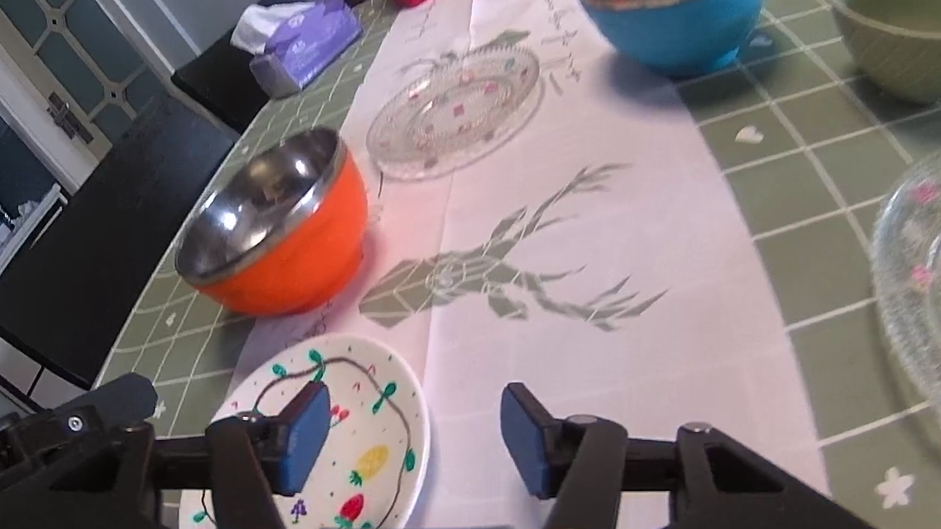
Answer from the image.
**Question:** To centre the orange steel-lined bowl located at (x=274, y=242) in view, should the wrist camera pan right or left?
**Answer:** left

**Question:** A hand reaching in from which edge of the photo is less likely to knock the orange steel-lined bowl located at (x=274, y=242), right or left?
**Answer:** right

